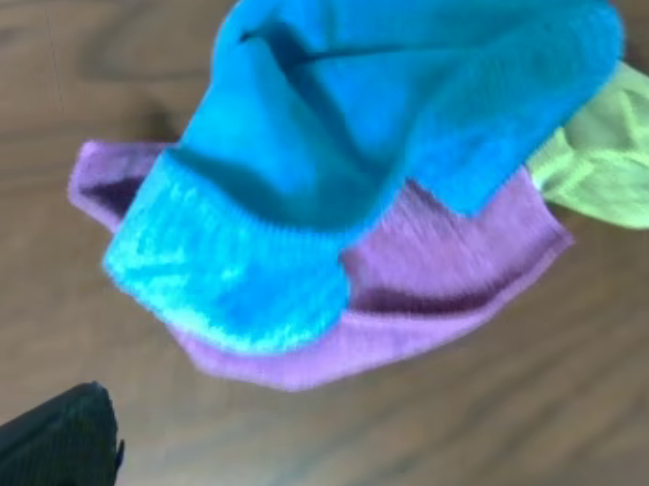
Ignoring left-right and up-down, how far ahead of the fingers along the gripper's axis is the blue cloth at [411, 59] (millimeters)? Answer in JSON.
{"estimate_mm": 191}

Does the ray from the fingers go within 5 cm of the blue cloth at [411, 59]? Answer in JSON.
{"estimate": true}

